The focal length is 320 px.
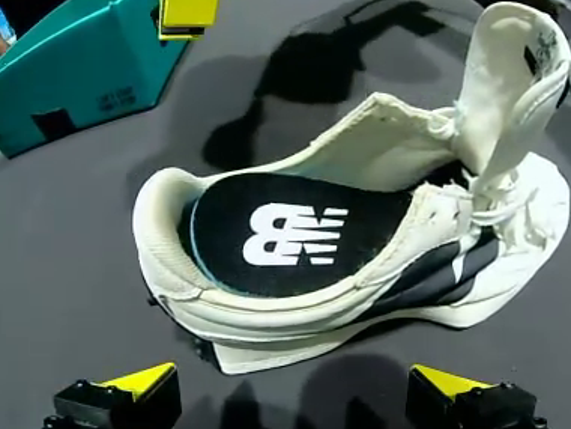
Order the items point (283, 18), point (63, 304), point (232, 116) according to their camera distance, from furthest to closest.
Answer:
point (283, 18), point (232, 116), point (63, 304)

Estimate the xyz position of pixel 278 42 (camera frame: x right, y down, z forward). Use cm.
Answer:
(-1.3, -24.4, 40.5)

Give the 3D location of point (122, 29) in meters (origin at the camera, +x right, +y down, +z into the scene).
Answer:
(-0.170, -0.197, 0.258)

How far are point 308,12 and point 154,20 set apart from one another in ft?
0.894

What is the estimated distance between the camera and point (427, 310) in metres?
0.169

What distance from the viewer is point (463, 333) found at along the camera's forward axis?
0.571 feet

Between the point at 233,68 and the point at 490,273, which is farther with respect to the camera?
the point at 233,68

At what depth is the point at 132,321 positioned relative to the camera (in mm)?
203

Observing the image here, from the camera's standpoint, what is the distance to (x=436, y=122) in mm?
141

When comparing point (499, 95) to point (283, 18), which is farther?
point (283, 18)

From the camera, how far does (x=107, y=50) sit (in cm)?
27.1

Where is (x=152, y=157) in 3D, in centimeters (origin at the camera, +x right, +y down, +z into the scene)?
(-13.2, -6.0, 29.6)

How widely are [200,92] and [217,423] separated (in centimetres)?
33.5

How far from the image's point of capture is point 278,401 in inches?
6.53

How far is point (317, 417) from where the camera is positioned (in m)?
0.158

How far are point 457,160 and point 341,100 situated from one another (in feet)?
0.634

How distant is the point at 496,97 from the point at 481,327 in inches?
5.82

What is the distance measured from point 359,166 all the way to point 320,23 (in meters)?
0.400

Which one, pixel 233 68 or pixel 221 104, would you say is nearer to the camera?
pixel 221 104

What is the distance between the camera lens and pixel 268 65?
0.368 m

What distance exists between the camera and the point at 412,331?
0.591ft

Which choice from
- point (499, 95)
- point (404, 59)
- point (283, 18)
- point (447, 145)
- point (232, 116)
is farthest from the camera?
point (283, 18)

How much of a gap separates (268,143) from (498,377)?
26.3cm
